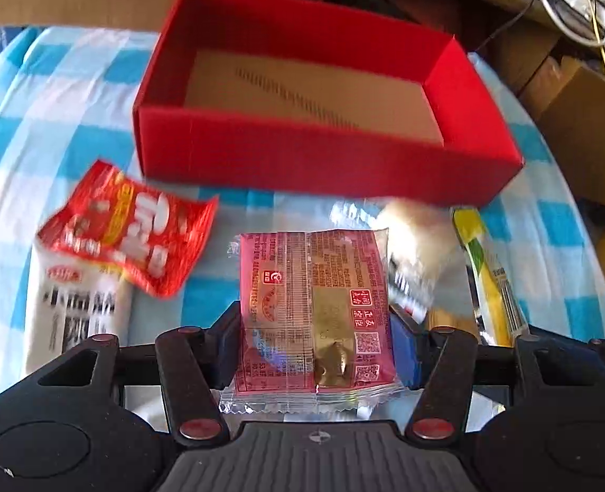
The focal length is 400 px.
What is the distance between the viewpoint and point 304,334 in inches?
5.32

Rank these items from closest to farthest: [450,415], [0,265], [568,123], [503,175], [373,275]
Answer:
[450,415] < [373,275] < [0,265] < [503,175] < [568,123]

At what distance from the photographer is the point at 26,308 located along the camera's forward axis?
186 millimetres

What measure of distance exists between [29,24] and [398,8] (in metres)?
0.454

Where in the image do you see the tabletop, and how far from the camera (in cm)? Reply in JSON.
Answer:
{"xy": [2, 160], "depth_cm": 23.8}

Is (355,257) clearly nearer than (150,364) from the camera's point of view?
No

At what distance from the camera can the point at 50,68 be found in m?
0.292

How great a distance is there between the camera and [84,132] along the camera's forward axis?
0.887ft

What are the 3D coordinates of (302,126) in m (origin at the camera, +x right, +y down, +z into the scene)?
(0.000, -0.073, 0.234)

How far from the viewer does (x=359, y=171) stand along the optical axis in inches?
10.99

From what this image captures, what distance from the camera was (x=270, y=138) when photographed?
0.241 meters

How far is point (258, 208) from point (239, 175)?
28 millimetres

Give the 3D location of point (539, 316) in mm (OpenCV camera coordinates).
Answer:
(208, 65, 301)

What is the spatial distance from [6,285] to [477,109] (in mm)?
405

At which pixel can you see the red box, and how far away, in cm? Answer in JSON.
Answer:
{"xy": [320, 160], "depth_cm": 26.6}

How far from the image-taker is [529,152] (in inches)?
15.73

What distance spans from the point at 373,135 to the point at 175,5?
20.2cm

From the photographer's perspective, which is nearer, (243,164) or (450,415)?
(450,415)

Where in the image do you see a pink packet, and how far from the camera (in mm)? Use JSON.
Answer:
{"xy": [314, 313], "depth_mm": 138}

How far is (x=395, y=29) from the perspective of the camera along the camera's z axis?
35.8 centimetres
